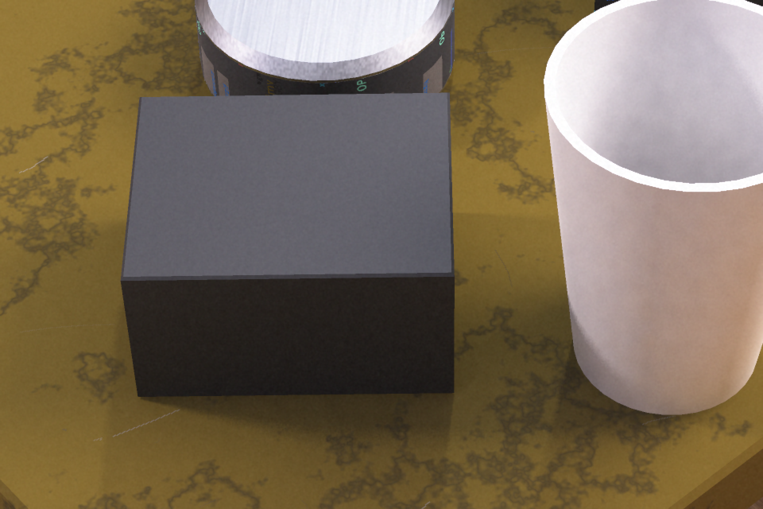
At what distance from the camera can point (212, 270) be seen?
66.8 centimetres

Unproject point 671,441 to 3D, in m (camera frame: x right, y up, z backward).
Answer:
(0.084, -0.054, -0.689)

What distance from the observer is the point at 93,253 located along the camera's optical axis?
745mm

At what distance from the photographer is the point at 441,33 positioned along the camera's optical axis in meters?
0.768

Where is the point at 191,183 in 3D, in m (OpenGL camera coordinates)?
(-0.055, 0.021, -0.691)

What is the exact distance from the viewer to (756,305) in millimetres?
664

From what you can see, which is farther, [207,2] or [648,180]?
[207,2]

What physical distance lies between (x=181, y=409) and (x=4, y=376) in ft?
0.181

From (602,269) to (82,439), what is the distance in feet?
0.528

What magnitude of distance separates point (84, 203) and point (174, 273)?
0.102 m

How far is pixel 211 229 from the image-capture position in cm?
67.9

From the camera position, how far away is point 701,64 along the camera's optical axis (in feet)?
2.220

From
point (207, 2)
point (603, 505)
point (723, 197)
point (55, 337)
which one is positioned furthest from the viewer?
point (207, 2)

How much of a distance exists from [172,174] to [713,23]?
0.161 meters

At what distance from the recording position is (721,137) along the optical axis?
690mm

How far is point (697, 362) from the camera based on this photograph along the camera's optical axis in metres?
0.675

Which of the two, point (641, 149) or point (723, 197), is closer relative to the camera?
point (723, 197)
